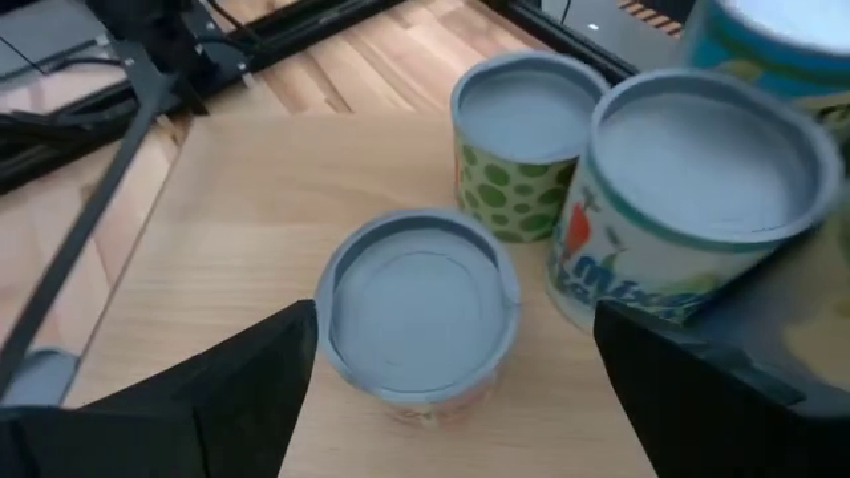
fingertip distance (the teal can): 12 centimetres.
